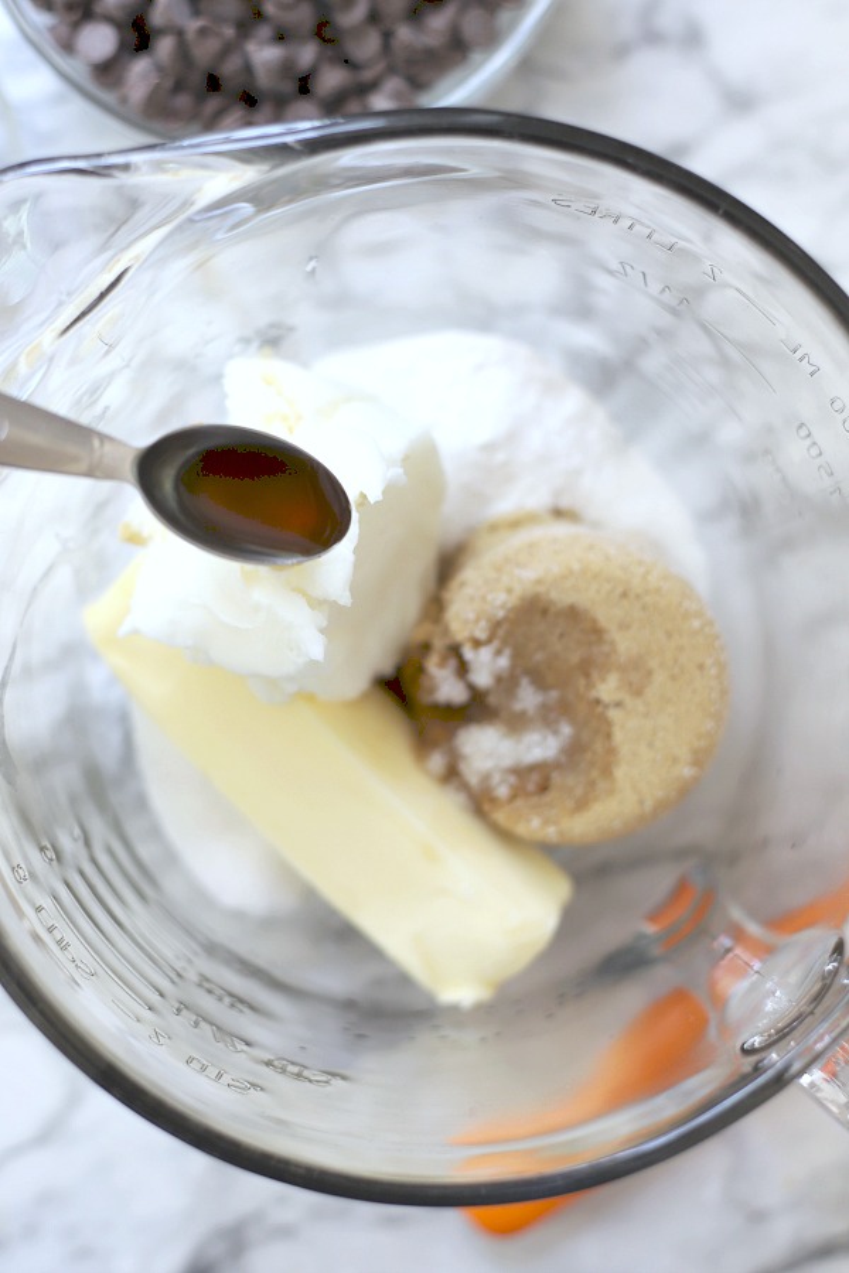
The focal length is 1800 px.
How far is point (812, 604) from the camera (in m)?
0.37
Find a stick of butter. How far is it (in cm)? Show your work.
Pixel: (353, 812)
Endpoints: (89, 608), (539, 952)
Size in pixels = √((539 − 89)² + (952 − 608)²) = 566 px
Actual size ≈ 11.1 cm
Depth = focal length × actual size / size in pixels = 1800 × 11.1 / 566 = 35.3 cm
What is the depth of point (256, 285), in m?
0.36
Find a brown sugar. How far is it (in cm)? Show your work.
Pixel: (565, 682)
Endpoints: (460, 552), (667, 806)
Size in pixels = √((667 − 460)² + (806 − 552)²) = 328 px
Actual size ≈ 6.5 cm
Depth = focal length × actual size / size in pixels = 1800 × 6.5 / 328 = 35.7 cm
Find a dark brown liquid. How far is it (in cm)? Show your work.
Pixel: (265, 498)
Endpoints: (180, 475), (348, 521)
Size in pixels = √((348 − 180)² + (521 − 475)²) = 174 px
Actual size ≈ 3.1 cm
Depth = focal length × actual size / size in pixels = 1800 × 3.1 / 174 = 32.1 cm
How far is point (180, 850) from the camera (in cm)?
38.2
